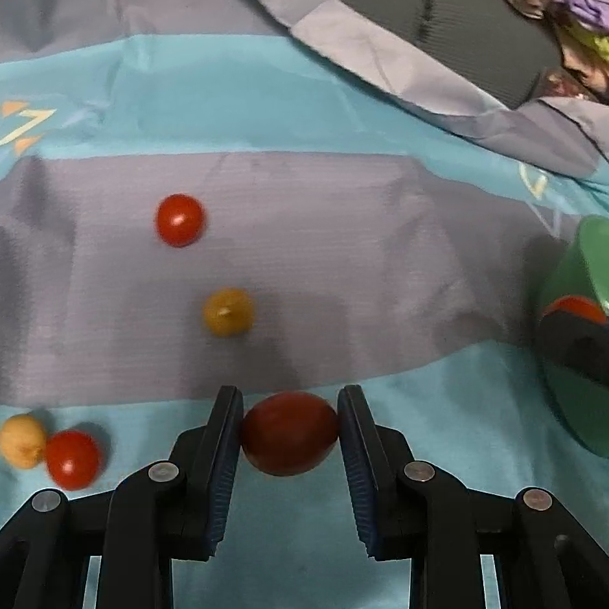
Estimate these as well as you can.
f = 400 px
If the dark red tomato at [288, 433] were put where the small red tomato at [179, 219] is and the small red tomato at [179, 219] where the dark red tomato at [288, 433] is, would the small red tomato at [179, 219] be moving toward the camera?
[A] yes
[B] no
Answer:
[A] yes
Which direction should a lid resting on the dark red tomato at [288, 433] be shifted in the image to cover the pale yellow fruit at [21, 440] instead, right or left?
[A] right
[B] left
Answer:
[B] left
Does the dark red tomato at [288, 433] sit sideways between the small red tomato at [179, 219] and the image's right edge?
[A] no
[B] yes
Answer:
[B] yes
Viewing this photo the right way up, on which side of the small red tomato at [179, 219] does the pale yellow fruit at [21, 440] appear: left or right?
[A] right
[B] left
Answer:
[B] left
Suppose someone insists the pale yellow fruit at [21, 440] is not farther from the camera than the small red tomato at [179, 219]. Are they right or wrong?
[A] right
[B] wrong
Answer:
[A] right
